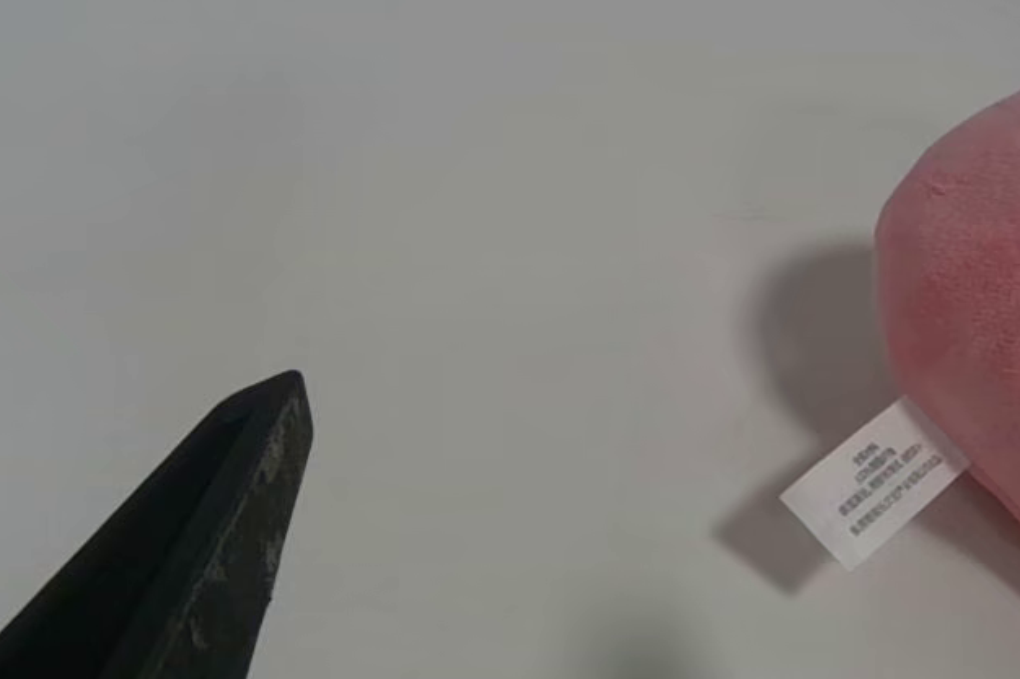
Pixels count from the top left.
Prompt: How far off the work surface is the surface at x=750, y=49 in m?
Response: 0.000

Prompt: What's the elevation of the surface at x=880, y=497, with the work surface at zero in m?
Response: 0.019

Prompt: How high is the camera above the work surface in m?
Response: 0.173

